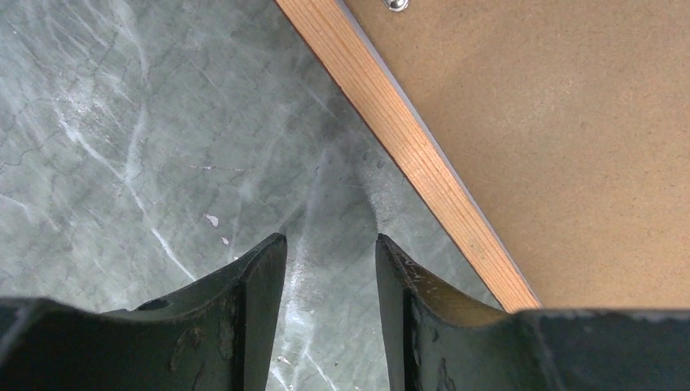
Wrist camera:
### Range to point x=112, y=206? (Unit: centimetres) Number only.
13.7

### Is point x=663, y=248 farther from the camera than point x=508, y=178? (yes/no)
yes

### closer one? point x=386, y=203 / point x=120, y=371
point x=120, y=371

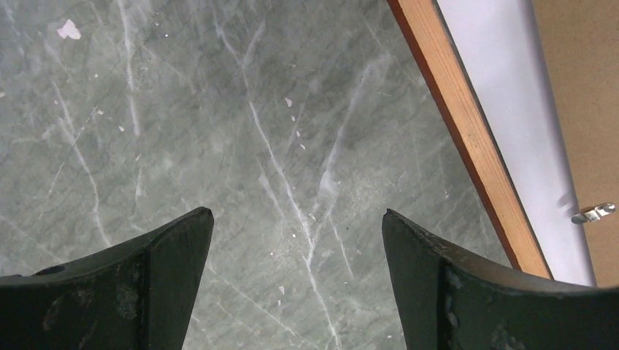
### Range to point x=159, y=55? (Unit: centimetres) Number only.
19.0

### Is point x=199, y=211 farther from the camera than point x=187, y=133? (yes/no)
no

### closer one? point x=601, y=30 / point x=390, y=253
point x=390, y=253

